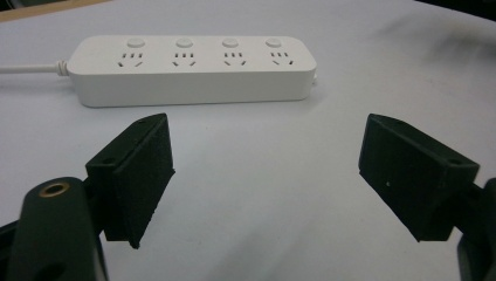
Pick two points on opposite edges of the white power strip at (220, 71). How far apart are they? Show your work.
Physical size ≈ 19.8 cm
Endpoints: (67, 71), (315, 71)
Apparent size = 315 − 67 = 248 px
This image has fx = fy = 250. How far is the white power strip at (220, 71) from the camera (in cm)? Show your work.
Depth = focal length × physical size / apparent size = 250 × 19.8 / 248 = 20.0 cm
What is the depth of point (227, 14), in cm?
39.4
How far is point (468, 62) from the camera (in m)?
0.321
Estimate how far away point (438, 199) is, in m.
0.071
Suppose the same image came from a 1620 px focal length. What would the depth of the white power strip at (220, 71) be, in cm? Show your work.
Depth = focal length × physical size / apparent size = 1620 × 19.8 / 248 = 129.3 cm
